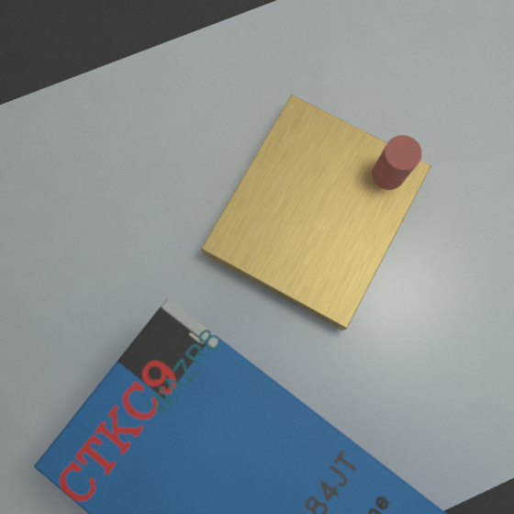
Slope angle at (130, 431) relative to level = 0 degrees
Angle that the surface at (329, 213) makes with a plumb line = 90 degrees
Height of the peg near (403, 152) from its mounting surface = 0.03 meters
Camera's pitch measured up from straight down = 11 degrees
